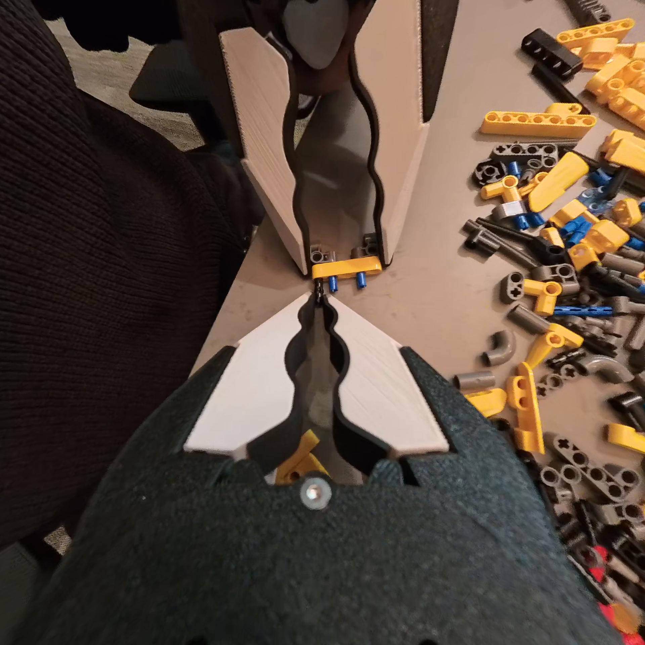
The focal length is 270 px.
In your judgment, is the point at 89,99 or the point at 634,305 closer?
the point at 634,305

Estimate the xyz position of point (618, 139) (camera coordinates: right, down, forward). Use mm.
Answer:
(158, -98, 145)

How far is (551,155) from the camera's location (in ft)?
0.49

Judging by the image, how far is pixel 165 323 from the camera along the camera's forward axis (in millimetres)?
213

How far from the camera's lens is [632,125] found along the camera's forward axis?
153mm

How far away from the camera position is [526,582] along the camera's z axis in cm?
4.2

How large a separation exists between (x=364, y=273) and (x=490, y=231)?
0.07 m

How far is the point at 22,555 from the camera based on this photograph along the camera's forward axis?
235 mm

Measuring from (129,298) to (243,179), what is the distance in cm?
19.1

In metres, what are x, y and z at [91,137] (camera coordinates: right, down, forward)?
(-0.140, -0.112, 0.164)

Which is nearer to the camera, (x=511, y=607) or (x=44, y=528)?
(x=511, y=607)

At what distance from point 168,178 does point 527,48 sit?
274 millimetres

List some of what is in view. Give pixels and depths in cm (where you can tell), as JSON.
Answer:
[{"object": "beam", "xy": [345, 268], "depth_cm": 15.3}, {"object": "black pin", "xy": [318, 291]}]

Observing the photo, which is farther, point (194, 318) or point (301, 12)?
point (194, 318)

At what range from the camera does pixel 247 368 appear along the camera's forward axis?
8.6cm

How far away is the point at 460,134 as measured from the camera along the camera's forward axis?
168mm

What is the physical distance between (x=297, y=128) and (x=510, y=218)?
0.15 meters

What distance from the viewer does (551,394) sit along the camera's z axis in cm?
13.0
